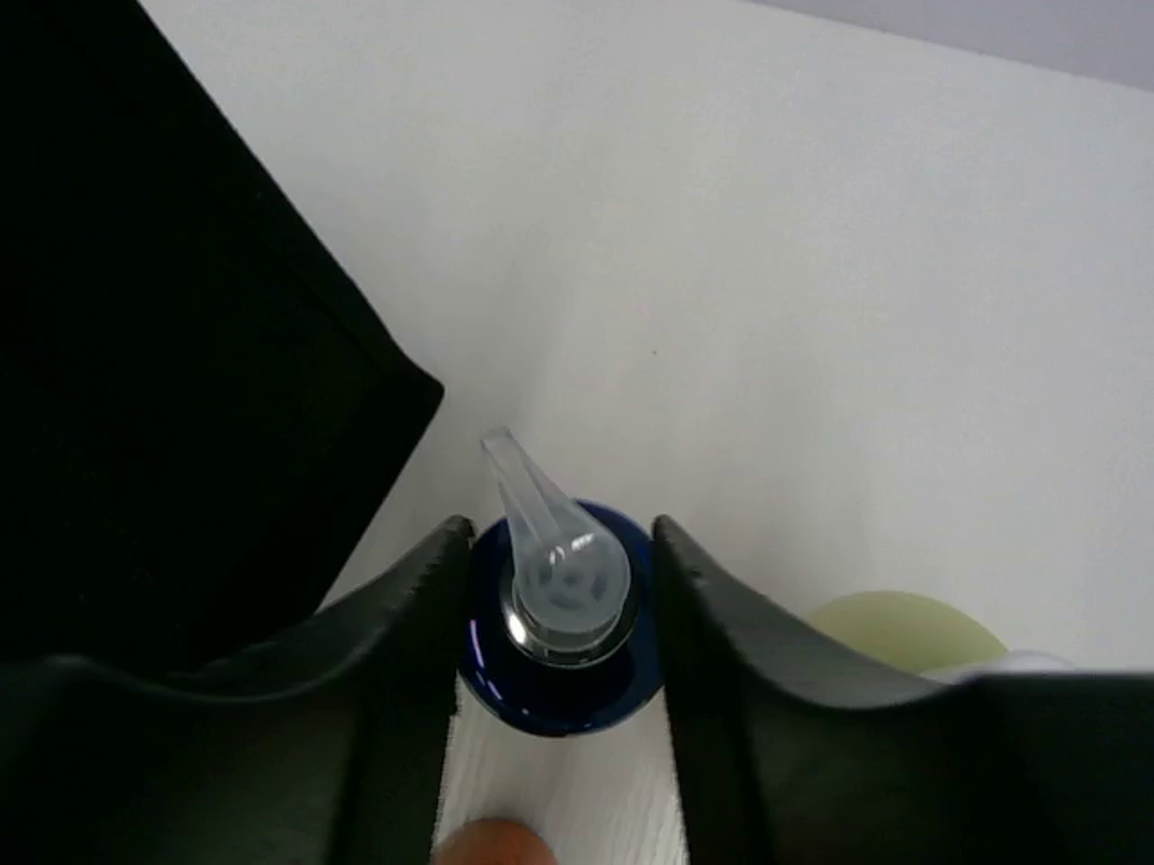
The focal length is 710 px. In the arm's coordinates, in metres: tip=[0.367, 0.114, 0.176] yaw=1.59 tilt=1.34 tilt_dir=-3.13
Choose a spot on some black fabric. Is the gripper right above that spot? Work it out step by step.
Black fabric: at (130, 253)
Spot straight below the gripper: (559, 534)
Offset right in the image ≈ -0.101 m
Offset up in the image ≈ 0.062 m
Image right, in the arm's axes = (cos(yaw), sin(yaw)) = (cos(1.59), sin(1.59)) = (-0.019, 1.000)
Image up, in the arm's axes = (-sin(yaw), cos(yaw)) = (-1.000, -0.019)
Move = offset right * image right + offset up * image up = -0.101 * (-0.019, 1.000) + 0.062 * (-1.000, -0.019) = (-0.060, -0.102) m
Goal = tip + move = (0.367, 0.114) + (-0.060, -0.102) = (0.307, 0.012) m
Distance to move = sqrt((-0.060)^2 + (-0.102)^2) = 0.118 m
Lined up (within 0.02 m)? 0.118 >= 0.02, so no
